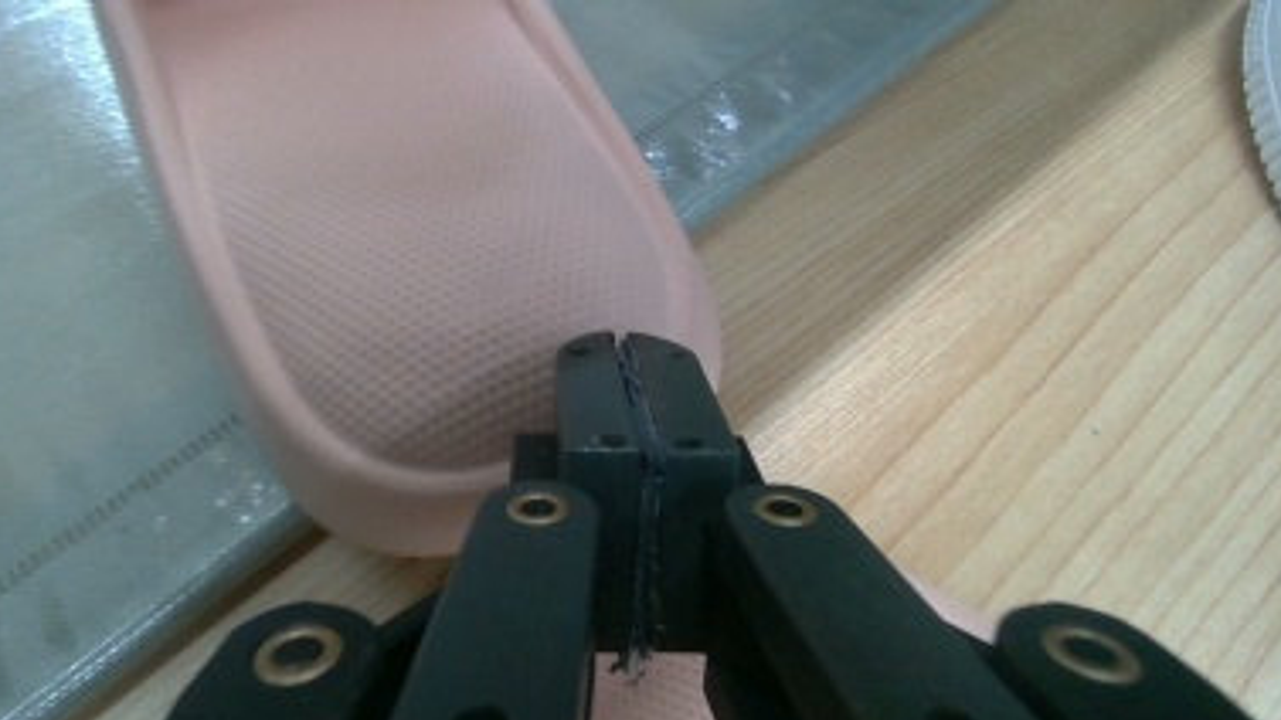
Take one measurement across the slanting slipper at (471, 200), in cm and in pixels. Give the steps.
Real span ≈ 7.5 cm
Edge pixels: (209, 303), (630, 139)
Apparent span = √((630 − 209)² + (303 − 139)²) = 452 px
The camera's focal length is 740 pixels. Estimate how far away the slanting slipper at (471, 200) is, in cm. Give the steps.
Distance = focal length × real span / apparent span = 740 × 7.5 / 452 = 12.3 cm
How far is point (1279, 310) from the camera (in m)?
0.18
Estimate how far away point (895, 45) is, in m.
0.20
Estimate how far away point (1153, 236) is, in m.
0.18
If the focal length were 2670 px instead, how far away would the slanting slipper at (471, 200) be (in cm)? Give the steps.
Distance = focal length × real span / apparent span = 2670 × 7.5 / 452 = 44.3 cm
